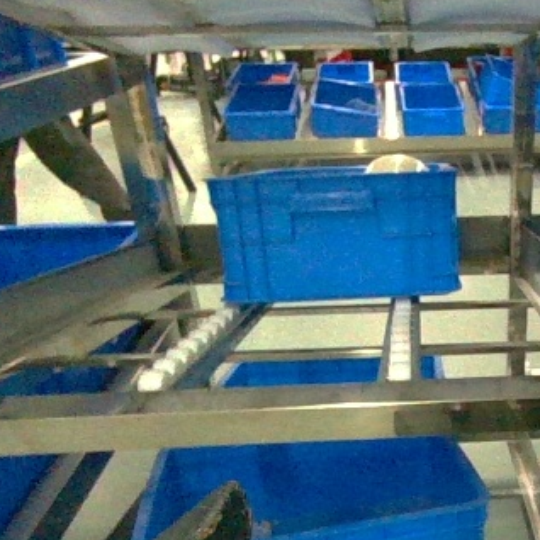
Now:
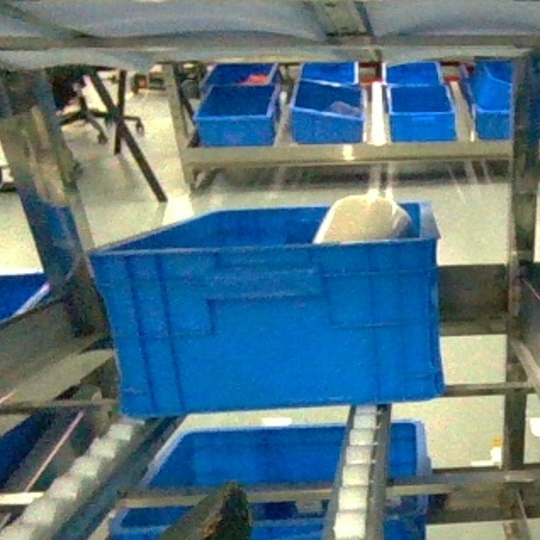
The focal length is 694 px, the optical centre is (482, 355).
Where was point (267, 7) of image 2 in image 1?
[344, 1]
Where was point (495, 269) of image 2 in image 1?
[500, 219]
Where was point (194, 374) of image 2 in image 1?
[279, 271]
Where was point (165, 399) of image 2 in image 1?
[257, 290]
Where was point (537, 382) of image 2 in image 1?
[532, 299]
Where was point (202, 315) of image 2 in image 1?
[287, 225]
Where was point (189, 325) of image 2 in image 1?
[276, 233]
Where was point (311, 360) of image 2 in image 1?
[364, 262]
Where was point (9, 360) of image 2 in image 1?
[119, 281]
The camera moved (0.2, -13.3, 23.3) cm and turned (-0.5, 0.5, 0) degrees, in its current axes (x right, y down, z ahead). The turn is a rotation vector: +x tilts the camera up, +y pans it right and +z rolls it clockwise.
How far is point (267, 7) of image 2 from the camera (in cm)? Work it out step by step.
Match in image 1: (344, 1)
Lens distortion: small
With the camera's turn undone = (344, 1) rotated by (0.5, -0.5, 0) degrees = (337, -7)
Shift in x = 337 - 267 = 70 px
Pixels from centre = 337 - 482 = -145 px
Depth = (focal length * move right - pixels from centre * move ahead) / shift = (694 * 0.2 - (-145) * 23.3) / 70 = (138.8 - (-3378.5)) / 70 = 3517.3 / 70 = 50.2 cm
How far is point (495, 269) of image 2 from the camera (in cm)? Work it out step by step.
Match in image 1: (500, 219)
Lens distortion: small
With the camera's turn undone = (500, 219) rotated by (0.5, -0.5, 0) degrees = (494, 213)
Shift in y = 213 - 269 = -56 px
Pixels from centre = 213 - 355 = -142 px
Depth = (focal length * move down - pixels from centre * move ahead) / shift = (694 * (-13.3) - (-142) * 23.3) / (-56) = (-9230.2 - (-3308.6)) / (-56) = -5921.6 / (-56) = 105.7 cm
